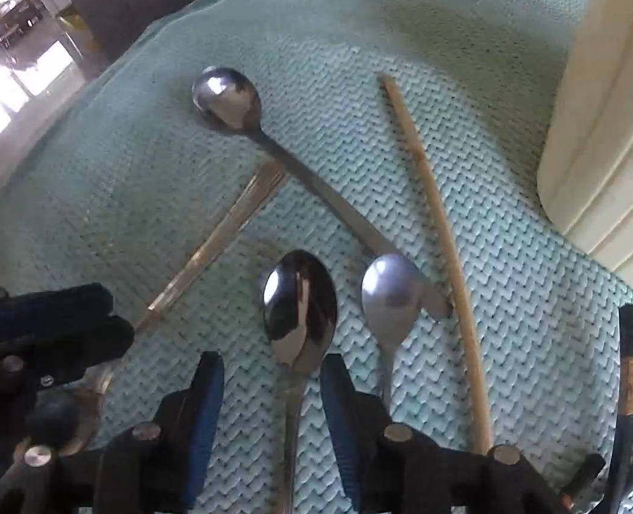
Question: What's the extra depth of the surface at (340,36) beyond the surface at (16,293)? Answer in meters. Roughly is fine. Tell me briefly.
Answer: It's 0.05 m deeper.

Question: What's the extra depth of the surface at (533,90) beyond the surface at (509,262)? Answer in meters. Roughly is fine. Tell me briefly.
Answer: It's 0.04 m deeper.

Question: What depth does the camera see the surface at (312,451) at? Answer in meters. Roughly is fine. Tell me briefly.
Answer: The depth is 0.11 m.

